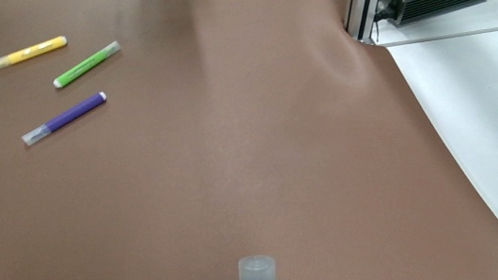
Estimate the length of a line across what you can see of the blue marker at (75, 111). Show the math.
Actual span ≈ 13.0 cm
Edge pixels: (25, 141), (105, 94)
Span in pixels = sqrt((105 - 25)^2 + (141 - 94)^2) = 93 px
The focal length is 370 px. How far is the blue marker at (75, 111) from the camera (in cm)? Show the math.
Depth = focal length * actual span / span in pixels = 370 * 13.0 / 93 = 51.7 cm
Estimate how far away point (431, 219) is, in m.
0.46
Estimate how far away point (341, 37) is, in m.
0.67
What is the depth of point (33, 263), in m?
0.42
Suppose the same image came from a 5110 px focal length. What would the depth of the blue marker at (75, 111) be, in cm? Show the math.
Depth = focal length * actual span / span in pixels = 5110 * 13.0 / 93 = 714.3 cm
